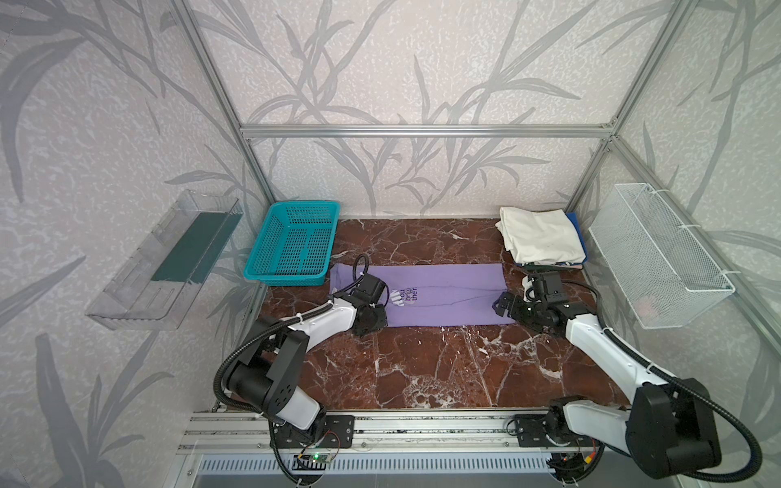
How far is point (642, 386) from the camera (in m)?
0.429
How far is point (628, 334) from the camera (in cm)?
93.4
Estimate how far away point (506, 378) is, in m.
0.839
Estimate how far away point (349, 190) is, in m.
1.185
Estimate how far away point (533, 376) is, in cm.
84.3
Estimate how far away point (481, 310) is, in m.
1.011
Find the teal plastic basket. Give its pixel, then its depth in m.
(295, 246), 1.143 m
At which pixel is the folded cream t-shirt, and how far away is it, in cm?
(548, 236), 106.1 cm
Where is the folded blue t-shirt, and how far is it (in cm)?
(572, 215), 121.2 cm
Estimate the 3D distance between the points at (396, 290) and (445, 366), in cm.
29.1
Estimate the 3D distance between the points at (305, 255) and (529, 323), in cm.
80.4
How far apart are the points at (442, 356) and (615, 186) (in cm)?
67.2
